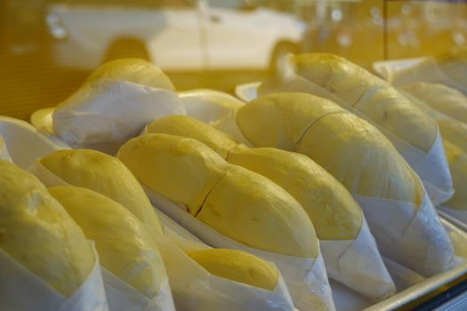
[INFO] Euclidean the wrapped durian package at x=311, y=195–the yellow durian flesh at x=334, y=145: 7.5 cm
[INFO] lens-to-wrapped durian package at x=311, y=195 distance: 81.8 cm
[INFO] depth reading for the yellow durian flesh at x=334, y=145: 87.4 cm
